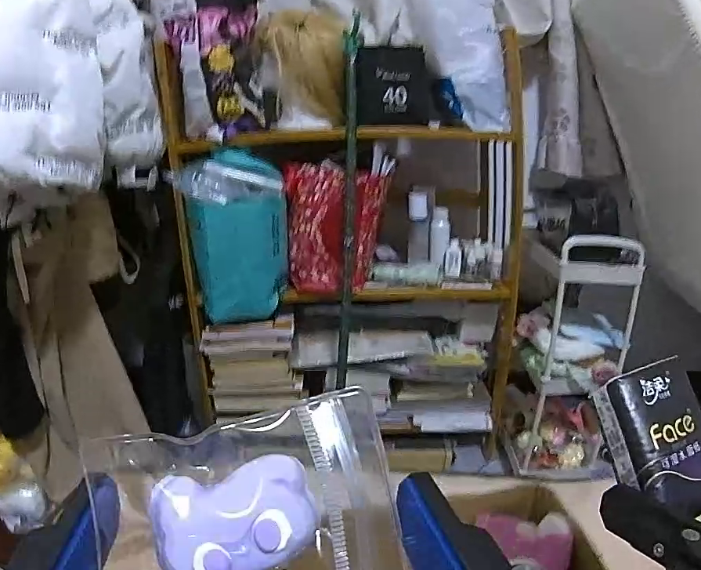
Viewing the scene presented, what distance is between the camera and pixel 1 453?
0.75 m

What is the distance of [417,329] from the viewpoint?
1083 mm

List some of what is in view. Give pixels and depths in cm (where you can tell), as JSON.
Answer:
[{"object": "small purple plush", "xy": [229, 530], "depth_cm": 9.5}, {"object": "hanging white puffer jacket", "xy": [30, 103], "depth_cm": 51.9}, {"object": "cluttered wooden shelf", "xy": [343, 252], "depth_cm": 88.8}, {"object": "leaning white mattress", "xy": [688, 118]}]

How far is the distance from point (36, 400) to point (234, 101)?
709 mm

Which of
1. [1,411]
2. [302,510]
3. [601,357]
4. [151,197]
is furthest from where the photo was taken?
[151,197]

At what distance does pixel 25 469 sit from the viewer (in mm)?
789

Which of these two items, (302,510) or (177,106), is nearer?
(302,510)

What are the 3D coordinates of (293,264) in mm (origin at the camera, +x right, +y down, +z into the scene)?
(-113, -41, 963)

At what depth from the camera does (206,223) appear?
2.803 ft

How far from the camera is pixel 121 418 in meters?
0.92

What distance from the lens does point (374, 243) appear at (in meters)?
0.98

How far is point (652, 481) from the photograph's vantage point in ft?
0.46

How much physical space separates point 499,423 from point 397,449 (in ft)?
0.87

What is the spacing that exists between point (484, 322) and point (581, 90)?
24.56 inches

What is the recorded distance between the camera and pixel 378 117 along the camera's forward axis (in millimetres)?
891

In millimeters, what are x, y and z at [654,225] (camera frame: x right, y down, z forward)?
(685, -155, 922)

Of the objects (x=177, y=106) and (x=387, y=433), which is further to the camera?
(x=387, y=433)

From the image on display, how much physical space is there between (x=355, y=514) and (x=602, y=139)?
1213 mm
